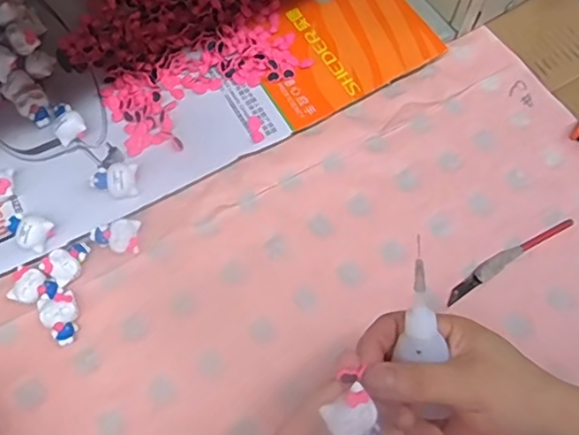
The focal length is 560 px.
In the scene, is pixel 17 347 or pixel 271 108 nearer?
pixel 17 347

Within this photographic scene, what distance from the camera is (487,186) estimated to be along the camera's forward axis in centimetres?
46.3

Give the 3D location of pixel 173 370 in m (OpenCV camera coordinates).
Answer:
(-0.081, 0.107, 0.385)

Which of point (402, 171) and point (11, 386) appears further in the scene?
point (402, 171)

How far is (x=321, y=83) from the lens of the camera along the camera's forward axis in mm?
480

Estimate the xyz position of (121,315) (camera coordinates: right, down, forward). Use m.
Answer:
(-0.122, 0.071, 0.397)

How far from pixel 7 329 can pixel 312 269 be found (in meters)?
0.23

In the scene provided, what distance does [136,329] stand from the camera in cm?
39.4

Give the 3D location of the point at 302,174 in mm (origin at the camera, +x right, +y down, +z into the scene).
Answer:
(10, -35, 455)

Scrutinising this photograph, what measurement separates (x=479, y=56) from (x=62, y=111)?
0.37m

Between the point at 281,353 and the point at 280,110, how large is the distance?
199 millimetres

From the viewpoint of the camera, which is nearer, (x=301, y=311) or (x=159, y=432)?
(x=159, y=432)

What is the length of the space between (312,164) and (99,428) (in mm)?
252

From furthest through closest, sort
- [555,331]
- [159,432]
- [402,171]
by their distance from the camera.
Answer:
[402,171], [555,331], [159,432]

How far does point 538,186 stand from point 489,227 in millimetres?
58

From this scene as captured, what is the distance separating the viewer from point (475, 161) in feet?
1.54

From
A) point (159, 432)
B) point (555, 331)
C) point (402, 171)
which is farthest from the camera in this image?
point (402, 171)

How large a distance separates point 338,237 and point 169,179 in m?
0.14

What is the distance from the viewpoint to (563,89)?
0.51 metres

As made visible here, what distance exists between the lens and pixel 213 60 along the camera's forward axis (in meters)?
0.48

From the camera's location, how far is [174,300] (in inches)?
15.92

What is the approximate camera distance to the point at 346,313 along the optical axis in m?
0.42

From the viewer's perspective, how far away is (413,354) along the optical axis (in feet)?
1.02
